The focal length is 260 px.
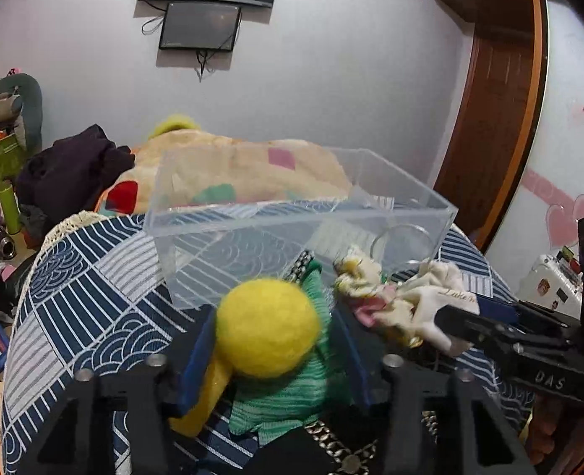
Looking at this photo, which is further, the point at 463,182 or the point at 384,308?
the point at 463,182

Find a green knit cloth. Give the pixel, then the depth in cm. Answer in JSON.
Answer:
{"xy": [301, 390], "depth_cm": 10.7}

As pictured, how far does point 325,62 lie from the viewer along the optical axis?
1.330 m

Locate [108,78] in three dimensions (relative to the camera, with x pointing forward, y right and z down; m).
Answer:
(0.937, -0.979, -0.889)

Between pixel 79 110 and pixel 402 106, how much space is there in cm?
218.6

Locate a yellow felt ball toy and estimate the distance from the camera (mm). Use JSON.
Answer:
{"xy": [269, 329], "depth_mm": 97}

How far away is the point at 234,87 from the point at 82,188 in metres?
1.117

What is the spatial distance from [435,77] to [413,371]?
2353 mm

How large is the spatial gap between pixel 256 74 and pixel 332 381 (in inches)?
60.59

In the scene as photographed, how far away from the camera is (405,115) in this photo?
1.726 metres

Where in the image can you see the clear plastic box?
(233, 234)

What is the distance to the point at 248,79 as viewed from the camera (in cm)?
126.1

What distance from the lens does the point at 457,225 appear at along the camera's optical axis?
1899 millimetres

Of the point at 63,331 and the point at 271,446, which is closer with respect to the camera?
the point at 271,446

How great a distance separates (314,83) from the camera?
54.85 inches

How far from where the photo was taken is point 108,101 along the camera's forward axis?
3.317ft

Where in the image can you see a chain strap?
[350,464]

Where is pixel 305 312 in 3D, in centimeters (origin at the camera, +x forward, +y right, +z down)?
(10.5, 0.6, 3.1)

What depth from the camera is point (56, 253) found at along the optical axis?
0.186 metres

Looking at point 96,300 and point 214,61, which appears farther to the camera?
point 214,61

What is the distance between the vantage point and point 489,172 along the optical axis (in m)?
1.549

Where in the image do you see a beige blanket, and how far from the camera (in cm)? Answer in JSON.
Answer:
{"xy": [233, 167], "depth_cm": 28.0}
